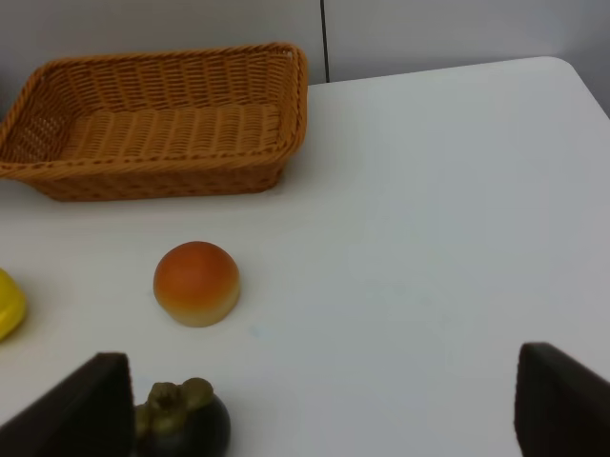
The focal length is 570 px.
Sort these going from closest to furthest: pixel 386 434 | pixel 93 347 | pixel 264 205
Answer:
pixel 386 434 < pixel 93 347 < pixel 264 205

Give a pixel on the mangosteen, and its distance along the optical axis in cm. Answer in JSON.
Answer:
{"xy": [182, 422], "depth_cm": 34.4}

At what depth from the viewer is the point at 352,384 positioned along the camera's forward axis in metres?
0.410

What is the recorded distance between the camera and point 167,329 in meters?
0.459

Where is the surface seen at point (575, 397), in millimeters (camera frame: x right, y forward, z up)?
(44, 94, -27)

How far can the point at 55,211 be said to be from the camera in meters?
0.568

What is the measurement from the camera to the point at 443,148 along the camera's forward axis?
58.0cm

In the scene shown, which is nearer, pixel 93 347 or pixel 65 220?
pixel 93 347

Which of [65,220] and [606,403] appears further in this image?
[65,220]

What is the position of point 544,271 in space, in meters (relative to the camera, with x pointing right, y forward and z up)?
(0.192, 0.462, -0.031)

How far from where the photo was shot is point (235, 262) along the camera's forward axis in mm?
502

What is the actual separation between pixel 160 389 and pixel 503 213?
1.074ft

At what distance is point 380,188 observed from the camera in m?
0.548

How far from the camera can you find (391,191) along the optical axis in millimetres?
544

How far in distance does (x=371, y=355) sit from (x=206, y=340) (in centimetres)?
12.8

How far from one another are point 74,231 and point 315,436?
0.308m

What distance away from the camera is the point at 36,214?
1.864ft

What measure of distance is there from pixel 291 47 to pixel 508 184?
278 mm
